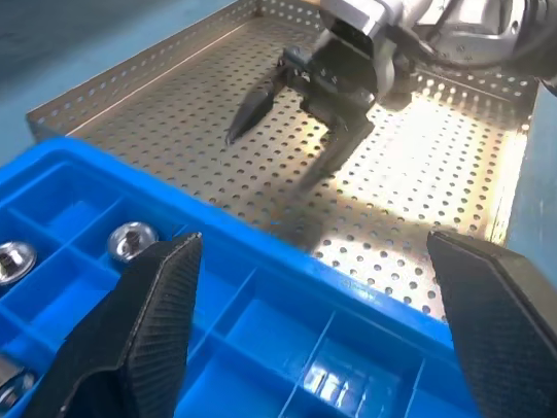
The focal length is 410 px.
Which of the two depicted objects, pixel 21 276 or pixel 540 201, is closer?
pixel 21 276

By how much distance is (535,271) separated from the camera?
0.244ft

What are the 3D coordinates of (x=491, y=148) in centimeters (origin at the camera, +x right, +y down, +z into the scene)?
(22.8, -6.4, 42.8)

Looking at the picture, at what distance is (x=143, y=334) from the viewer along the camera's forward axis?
6.6 cm

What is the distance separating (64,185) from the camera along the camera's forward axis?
0.30m

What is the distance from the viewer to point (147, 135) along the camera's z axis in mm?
400

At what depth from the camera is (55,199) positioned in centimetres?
29.5

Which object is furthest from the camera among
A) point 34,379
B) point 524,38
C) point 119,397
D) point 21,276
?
point 524,38

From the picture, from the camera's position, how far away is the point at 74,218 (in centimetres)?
29.9

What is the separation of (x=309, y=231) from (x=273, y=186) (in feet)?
0.19

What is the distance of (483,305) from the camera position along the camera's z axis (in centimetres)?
7.8

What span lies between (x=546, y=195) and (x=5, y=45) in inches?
25.30

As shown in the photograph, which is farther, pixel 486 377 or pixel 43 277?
pixel 43 277

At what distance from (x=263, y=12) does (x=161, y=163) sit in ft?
1.17

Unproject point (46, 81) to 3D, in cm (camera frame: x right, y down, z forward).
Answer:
(-26.5, -14.6, 45.0)

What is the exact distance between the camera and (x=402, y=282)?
30.4cm

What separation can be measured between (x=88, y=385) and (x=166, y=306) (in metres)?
0.02

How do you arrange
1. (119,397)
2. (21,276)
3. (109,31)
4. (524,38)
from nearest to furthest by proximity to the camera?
1. (119,397)
2. (21,276)
3. (524,38)
4. (109,31)

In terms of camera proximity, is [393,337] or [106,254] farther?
[106,254]

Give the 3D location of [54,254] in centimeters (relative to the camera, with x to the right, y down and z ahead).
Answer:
(-14.3, 2.9, 25.0)

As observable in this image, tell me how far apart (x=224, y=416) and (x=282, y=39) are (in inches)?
19.40

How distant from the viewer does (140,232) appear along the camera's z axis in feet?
0.92

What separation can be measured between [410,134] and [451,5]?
0.17m
